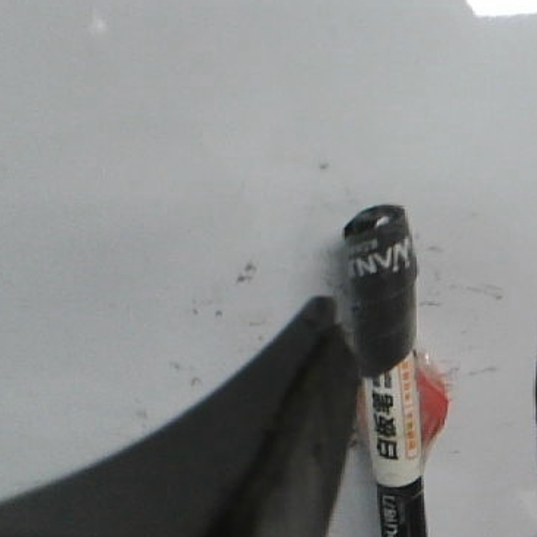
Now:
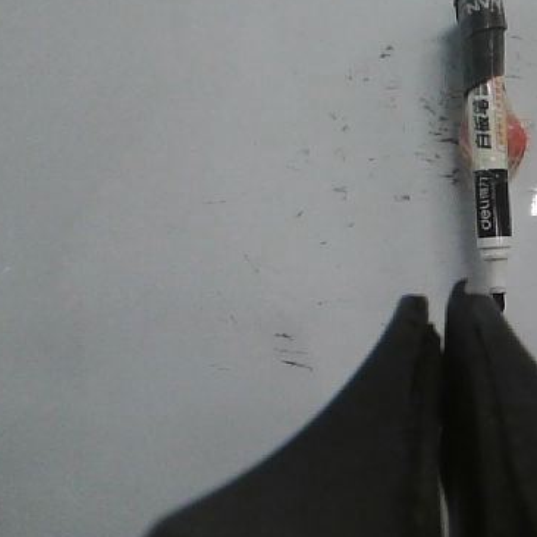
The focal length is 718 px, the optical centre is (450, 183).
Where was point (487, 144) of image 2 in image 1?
[393, 454]
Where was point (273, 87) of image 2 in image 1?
[78, 327]
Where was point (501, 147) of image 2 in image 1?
[411, 453]
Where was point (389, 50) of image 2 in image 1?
[249, 271]
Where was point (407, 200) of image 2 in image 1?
hidden
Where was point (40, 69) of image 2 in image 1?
out of view
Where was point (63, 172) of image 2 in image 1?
out of view
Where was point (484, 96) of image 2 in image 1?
[388, 389]
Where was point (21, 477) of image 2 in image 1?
out of view
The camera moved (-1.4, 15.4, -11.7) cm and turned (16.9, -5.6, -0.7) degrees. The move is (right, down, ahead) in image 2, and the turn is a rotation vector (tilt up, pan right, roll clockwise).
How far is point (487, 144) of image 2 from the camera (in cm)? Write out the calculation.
Match in image 1: (393, 454)
Lens distortion: small
Corrected for the turn = (393, 454) rotated by (-16.9, 5.6, 0.7) degrees = (455, 733)
Parallax in y = 733 - 144 = 589 px
Pixels from centre = 733 - 183 = 550 px
Depth = (focal length * move down - pixels from centre * move ahead) / parallax = (718 * 15.4 - 550 * (-11.7)) / 589 = (11057.2 - (-6435)) / 589 = 17492.2 / 589 = 29.7 cm
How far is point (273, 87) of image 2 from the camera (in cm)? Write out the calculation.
Match in image 1: (78, 327)
Lens distortion: small
Corrected for the turn = (78, 327) rotated by (-16.9, 5.6, 0.7) degrees = (126, 551)
Parallax in y = 551 - 87 = 464 px
Pixels from centre = 551 - 183 = 368 px
Depth = (focal length * move down - pixels from centre * move ahead) / parallax = (718 * 15.4 - 368 * (-11.7)) / 464 = (11057.2 - (-4305.6)) / 464 = 15362.8 / 464 = 33.1 cm
